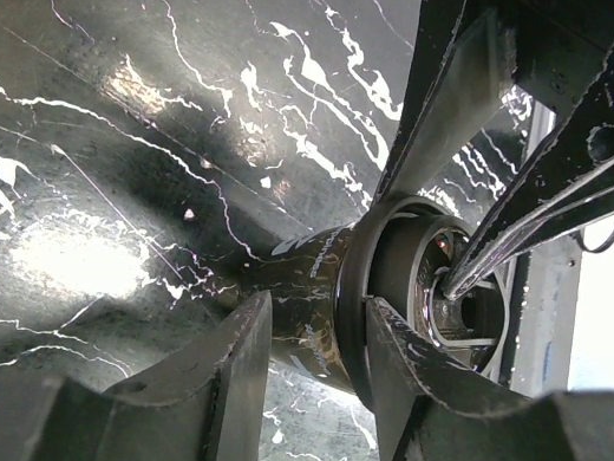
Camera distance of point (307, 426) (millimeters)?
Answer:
Looks like 255 mm.
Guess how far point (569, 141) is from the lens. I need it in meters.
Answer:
Its depth is about 0.119 m.
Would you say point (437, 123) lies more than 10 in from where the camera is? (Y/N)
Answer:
N.
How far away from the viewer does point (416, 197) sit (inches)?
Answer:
It's 6.9 in away.
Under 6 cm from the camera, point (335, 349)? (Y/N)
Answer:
N.
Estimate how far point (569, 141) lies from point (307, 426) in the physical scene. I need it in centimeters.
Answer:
20.3 cm
